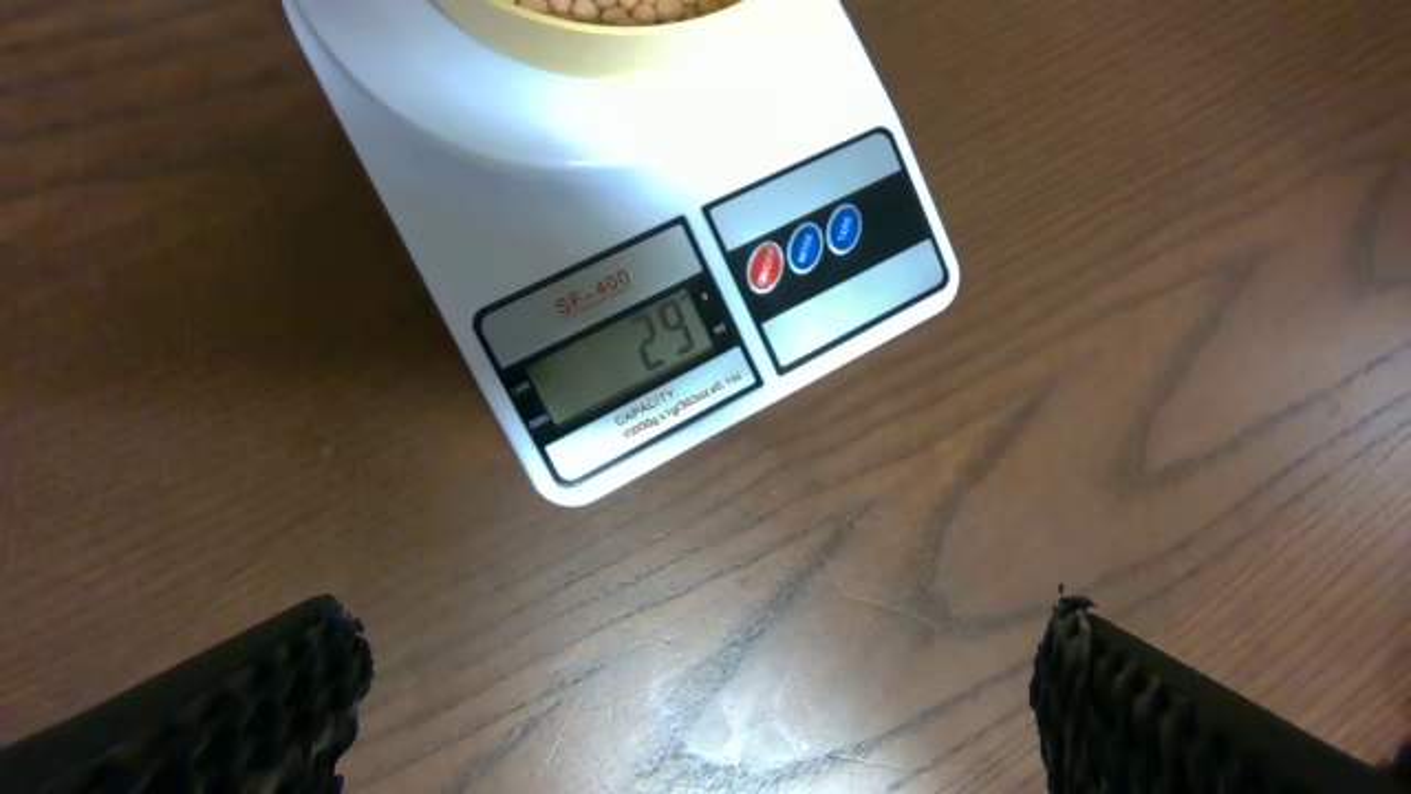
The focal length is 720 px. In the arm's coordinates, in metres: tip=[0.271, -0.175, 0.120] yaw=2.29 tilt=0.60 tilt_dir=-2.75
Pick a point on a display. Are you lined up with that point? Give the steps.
Display: pixel (629, 351)
Going straight down, the gripper lands at: (616, 551)
Offset right in the picture ≈ 0.000 m
Offset up in the picture ≈ 0.058 m
Picture right, in the arm's axes = (cos(yaw), sin(yaw)) = (cos(2.29), sin(2.29)) = (-0.659, 0.752)
Picture up, in the arm's axes = (-sin(yaw), cos(yaw)) = (-0.752, -0.659)
Move = offset right * picture right + offset up * picture up = 0.000 * (-0.659, 0.752) + 0.058 * (-0.752, -0.659) = (-0.044, -0.038) m
New position = tip + move = (0.271, -0.175) + (-0.044, -0.038) = (0.227, -0.213) m
Length of the move = sqrt((-0.044)^2 + (-0.038)^2) = 0.058 m
Lined up (within 0.02 m)? 0.058 >= 0.02, so no
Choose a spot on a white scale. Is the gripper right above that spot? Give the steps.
White scale: pixel (442, 199)
Going straight down, the gripper lands at: (616, 551)
Offset right in the picture ≈ -0.052 m
Offset up in the picture ≈ 0.096 m
Picture right, in the arm's axes = (cos(yaw), sin(yaw)) = (cos(2.29), sin(2.29)) = (-0.659, 0.752)
Picture up, in the arm's axes = (-sin(yaw), cos(yaw)) = (-0.752, -0.659)
Move = offset right * picture right + offset up * picture up = -0.052 * (-0.659, 0.752) + 0.096 * (-0.752, -0.659) = (-0.038, -0.102) m
New position = tip + move = (0.271, -0.175) + (-0.038, -0.102) = (0.233, -0.277) m
Length of the move = sqrt((-0.038)^2 + (-0.102)^2) = 0.109 m
Lined up (within 0.02 m)? 0.109 >= 0.02, so no
